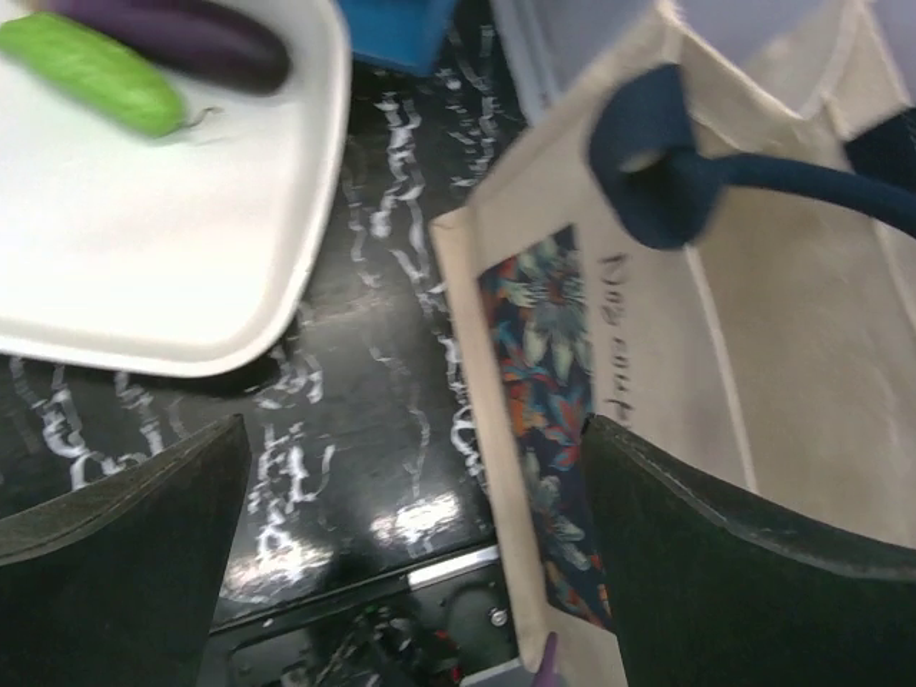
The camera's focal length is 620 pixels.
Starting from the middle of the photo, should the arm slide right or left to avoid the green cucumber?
right
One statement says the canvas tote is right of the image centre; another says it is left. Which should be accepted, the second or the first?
the first
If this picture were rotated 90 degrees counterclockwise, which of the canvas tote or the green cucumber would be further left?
the green cucumber
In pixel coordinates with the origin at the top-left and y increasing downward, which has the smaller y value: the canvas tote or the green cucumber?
the green cucumber
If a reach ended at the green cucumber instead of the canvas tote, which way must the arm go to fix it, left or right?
right
